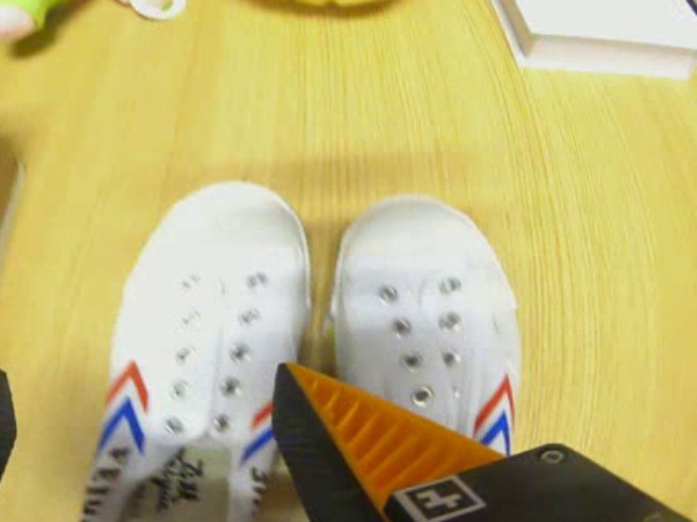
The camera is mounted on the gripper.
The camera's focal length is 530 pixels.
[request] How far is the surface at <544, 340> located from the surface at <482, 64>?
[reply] About 21.2 centimeters
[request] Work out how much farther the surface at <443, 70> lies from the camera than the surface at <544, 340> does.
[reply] About 6.6 centimeters
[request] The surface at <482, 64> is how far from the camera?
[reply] About 35.1 centimeters
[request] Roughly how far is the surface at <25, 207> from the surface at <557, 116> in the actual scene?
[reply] About 36.7 centimeters
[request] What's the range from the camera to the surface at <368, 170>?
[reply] About 32.1 centimeters
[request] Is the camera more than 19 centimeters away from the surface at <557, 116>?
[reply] Yes
